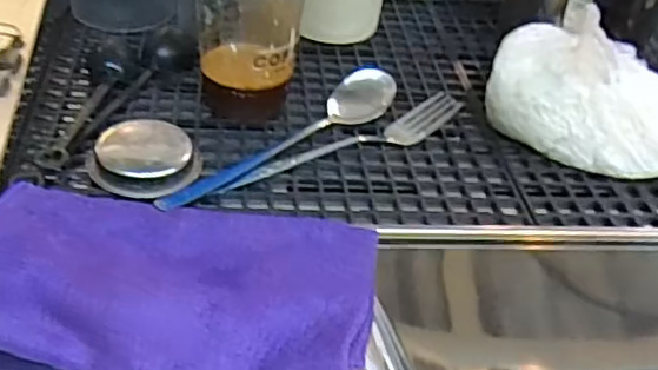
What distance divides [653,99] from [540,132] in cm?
6.9

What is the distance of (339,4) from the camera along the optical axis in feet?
1.83

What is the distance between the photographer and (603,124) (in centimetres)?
46.4

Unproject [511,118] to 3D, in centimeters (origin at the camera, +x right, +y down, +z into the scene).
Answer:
(12.0, -4.4, 48.2)

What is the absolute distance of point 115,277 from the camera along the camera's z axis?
33.7 centimetres

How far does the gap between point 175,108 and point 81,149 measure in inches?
2.95

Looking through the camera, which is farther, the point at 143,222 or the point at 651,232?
the point at 651,232

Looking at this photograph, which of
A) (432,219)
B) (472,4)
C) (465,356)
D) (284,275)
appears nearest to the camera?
(284,275)

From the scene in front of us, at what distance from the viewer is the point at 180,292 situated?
34.1 centimetres

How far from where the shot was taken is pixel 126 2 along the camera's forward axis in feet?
1.88

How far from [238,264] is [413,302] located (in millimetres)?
543

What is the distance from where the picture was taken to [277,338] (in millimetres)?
332

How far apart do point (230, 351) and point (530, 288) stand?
785 mm

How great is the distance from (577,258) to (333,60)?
71.0cm

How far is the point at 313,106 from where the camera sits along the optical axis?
0.50 metres

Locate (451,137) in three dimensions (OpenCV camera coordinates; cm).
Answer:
(8.4, -3.3, 49.8)

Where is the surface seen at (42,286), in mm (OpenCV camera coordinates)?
(-135, 48, 323)

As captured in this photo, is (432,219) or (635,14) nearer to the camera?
(432,219)

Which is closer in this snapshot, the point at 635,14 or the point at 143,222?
the point at 143,222

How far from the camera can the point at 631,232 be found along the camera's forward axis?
434 millimetres

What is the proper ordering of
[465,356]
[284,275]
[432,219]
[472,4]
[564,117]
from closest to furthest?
[284,275], [432,219], [564,117], [472,4], [465,356]

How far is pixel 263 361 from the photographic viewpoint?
1.070ft

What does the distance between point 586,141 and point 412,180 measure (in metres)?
0.12
